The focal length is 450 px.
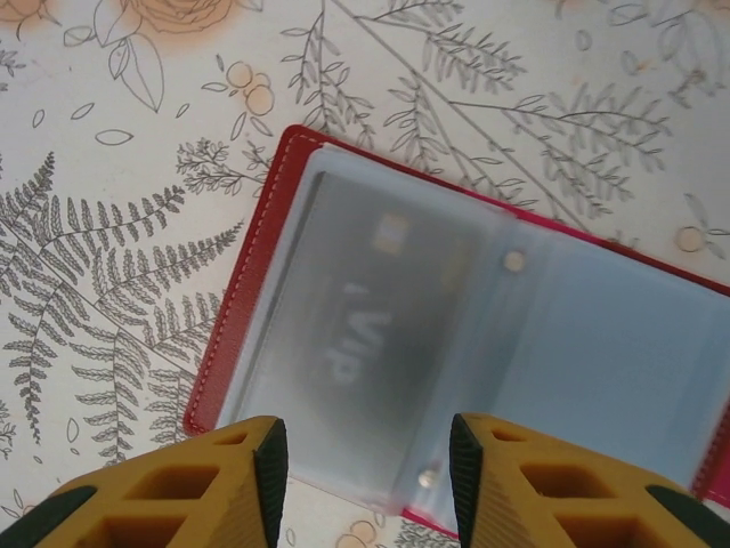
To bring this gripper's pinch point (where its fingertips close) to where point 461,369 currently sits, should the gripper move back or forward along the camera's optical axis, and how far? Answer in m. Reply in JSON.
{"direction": "forward", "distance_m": 0.043}

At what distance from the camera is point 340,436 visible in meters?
0.14

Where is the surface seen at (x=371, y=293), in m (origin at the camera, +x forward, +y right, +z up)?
(0.135, 0.002, -0.006)

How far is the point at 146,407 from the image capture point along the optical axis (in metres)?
0.15

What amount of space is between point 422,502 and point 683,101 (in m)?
0.15

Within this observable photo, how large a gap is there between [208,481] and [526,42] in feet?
0.48

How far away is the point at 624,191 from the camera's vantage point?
139 millimetres

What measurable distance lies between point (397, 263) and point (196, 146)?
0.08m

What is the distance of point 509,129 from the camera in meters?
0.14

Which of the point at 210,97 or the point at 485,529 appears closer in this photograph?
the point at 485,529

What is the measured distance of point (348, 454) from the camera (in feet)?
0.46

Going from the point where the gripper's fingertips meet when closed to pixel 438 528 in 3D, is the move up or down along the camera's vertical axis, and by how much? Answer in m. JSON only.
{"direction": "down", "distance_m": 0.048}

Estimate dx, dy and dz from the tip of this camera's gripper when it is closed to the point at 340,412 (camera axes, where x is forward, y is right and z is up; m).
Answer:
(0.045, -0.009, -0.009)

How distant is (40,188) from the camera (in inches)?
5.86

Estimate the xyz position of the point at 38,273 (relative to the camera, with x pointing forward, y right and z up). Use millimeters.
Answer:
(150, -110, 0)

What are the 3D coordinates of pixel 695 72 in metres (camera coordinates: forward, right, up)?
(0.136, 0.100, 0.061)

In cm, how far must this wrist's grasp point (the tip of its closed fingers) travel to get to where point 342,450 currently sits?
5.2

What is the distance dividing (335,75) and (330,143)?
23mm

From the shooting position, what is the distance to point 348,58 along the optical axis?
142 mm

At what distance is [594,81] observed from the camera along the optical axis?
13.8 cm

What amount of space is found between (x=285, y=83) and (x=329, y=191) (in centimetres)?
4.1

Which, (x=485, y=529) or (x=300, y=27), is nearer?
(x=485, y=529)

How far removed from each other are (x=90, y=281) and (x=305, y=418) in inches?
3.35

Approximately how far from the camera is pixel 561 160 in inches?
5.48
